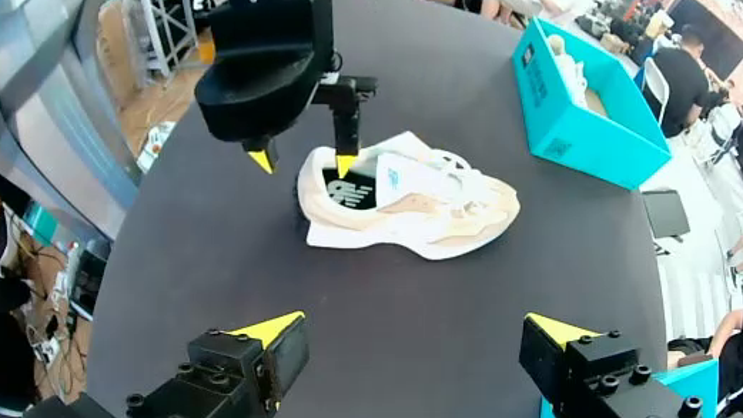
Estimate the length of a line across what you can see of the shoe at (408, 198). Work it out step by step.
Real span ≈ 13.3 cm
Edge pixels: (403, 246), (415, 135)
Span in pixels = √((415 - 403)² + (246 - 135)²) = 112 px
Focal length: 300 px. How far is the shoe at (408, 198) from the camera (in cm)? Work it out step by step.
Depth = focal length × real span / span in pixels = 300 × 13.3 / 112 = 35.6 cm
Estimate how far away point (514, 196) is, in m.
0.388
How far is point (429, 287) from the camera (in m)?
0.367
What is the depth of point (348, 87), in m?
0.200
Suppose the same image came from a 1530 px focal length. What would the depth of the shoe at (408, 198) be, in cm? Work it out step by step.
Depth = focal length × real span / span in pixels = 1530 × 13.3 / 112 = 181.7 cm
